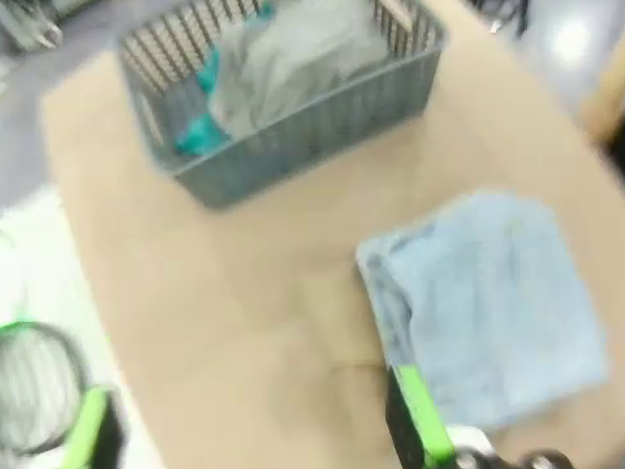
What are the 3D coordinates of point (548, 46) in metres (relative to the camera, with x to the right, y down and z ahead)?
(0.833, -0.698, 1.457)

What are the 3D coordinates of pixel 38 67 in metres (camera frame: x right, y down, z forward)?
(-1.205, -0.746, 1.730)

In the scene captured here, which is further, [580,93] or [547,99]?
[580,93]

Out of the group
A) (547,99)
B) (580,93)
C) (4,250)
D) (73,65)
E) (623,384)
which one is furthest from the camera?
(73,65)

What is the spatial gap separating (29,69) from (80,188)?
5.393 feet

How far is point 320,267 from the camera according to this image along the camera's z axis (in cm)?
49.3

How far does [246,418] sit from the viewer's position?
1.486ft

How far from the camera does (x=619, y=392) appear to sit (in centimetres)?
39.6

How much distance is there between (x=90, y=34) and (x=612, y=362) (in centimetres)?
207.2

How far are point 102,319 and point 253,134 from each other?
296mm

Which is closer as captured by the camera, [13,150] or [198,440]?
[198,440]

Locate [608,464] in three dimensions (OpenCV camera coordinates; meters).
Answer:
(0.303, 0.234, 0.374)

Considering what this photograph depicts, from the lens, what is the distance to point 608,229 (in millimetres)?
456

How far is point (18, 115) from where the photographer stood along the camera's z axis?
1651mm

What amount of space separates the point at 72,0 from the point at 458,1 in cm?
186.7

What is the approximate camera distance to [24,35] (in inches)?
66.67

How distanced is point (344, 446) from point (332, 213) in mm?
245

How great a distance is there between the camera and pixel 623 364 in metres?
0.41

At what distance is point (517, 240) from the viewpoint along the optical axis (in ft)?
1.17

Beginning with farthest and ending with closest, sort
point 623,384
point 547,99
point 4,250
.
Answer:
point 4,250, point 547,99, point 623,384

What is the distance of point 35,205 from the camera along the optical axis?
2.209ft

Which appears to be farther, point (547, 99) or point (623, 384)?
point (547, 99)

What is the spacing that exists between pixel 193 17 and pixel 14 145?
1.53m
